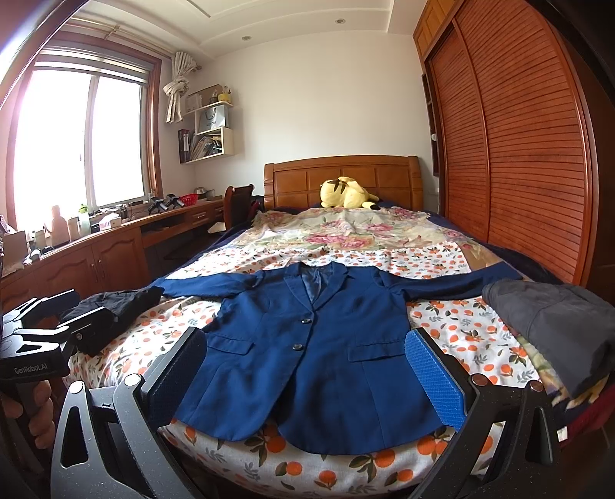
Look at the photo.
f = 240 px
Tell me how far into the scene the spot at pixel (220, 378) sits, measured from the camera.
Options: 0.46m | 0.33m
0.33m
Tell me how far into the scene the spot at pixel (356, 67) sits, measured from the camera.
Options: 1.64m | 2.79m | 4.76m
1.64m
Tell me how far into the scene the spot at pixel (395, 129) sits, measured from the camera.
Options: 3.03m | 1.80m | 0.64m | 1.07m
1.80m
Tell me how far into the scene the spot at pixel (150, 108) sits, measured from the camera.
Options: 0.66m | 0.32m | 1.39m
1.39m
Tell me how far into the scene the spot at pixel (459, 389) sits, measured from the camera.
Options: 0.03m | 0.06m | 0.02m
0.06m
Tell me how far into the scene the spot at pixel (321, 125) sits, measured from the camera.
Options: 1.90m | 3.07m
1.90m
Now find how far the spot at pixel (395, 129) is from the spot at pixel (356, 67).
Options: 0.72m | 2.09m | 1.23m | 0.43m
0.72m
